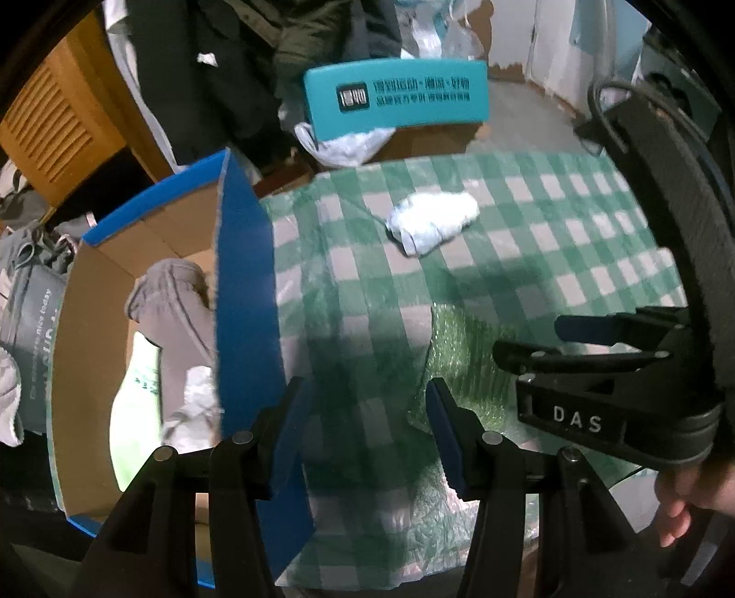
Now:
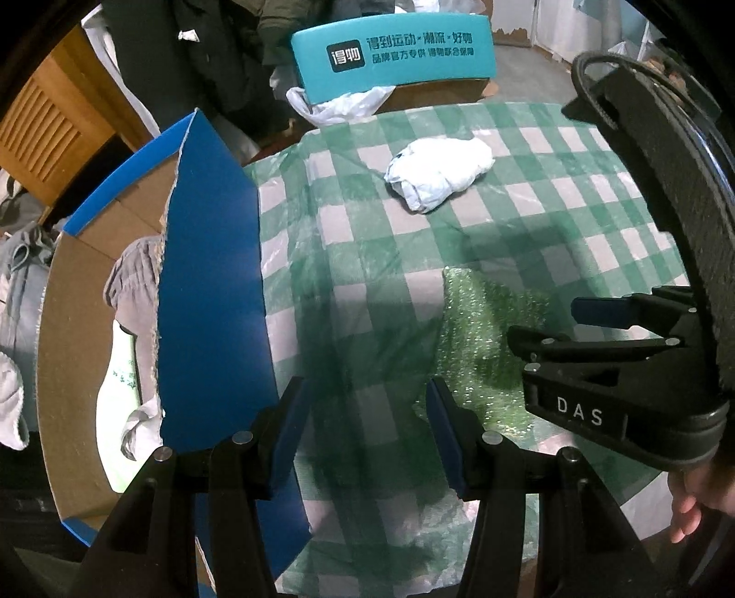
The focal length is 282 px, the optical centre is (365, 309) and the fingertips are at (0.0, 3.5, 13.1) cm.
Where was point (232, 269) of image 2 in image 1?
[250, 295]
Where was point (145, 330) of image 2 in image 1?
[170, 344]
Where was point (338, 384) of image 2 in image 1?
[345, 397]
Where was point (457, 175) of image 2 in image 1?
[446, 226]
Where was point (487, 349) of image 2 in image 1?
[465, 371]
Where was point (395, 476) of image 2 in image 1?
[392, 474]
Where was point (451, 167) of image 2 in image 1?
[442, 218]
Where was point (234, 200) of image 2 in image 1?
[254, 234]
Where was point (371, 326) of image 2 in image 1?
[372, 350]
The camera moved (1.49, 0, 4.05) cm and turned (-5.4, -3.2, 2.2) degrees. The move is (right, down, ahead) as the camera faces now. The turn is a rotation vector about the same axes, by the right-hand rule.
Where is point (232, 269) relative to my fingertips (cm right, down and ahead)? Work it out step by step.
Same point in image 1: (250, 295)
Lens distortion: too large to triangulate
Estimated depth ~ 16.7 cm
Right of the camera ~ -8.6 cm
Down from the camera ~ -2.6 cm
From the fingertips = (right, down, depth) - fingertips = (-8.6, -2.6, 16.7) - (0.0, 3.5, 13.1) = (-8.6, -6.1, 3.6) cm
Is that point where the fingertips would close? no
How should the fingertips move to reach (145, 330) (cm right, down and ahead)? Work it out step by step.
Same point in image 1: (170, 344)
Lens distortion: too large to triangulate
Estimated depth ~ 16.7 cm
Right of the camera ~ -16.8 cm
Down from the camera ~ 1.6 cm
From the fingertips = (right, down, depth) - fingertips = (-16.8, 1.6, 16.7) - (0.0, 3.5, 13.1) = (-16.8, -1.9, 3.6) cm
Is that point where the fingertips would close? no
